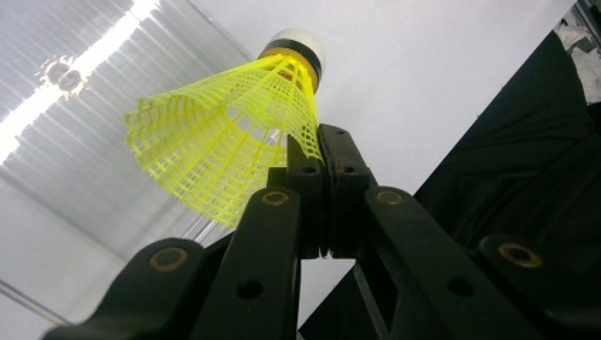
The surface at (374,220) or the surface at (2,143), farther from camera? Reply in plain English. I think the surface at (2,143).
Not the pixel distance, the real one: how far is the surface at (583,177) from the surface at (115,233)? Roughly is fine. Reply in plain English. It's about 513 mm.
